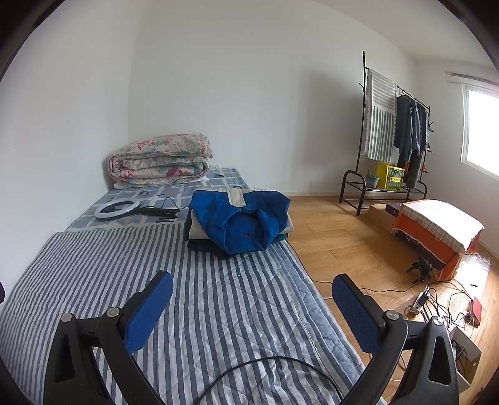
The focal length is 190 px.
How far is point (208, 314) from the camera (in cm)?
35.2
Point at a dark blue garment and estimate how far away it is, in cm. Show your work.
Location: (248, 228)
Endpoints: (199, 222), (287, 223)
Size in pixels = √((287 − 199)² + (223 − 222)²) = 88 px
Actual size ≈ 24.5 cm
Depth = focal length × actual size / size in pixels = 190 × 24.5 / 88 = 52.9 cm
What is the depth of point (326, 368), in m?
0.241
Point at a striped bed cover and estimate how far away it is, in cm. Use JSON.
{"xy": [236, 310], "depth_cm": 38.4}
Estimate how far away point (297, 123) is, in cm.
182.5
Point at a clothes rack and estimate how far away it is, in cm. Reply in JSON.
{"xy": [361, 186], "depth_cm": 195.9}
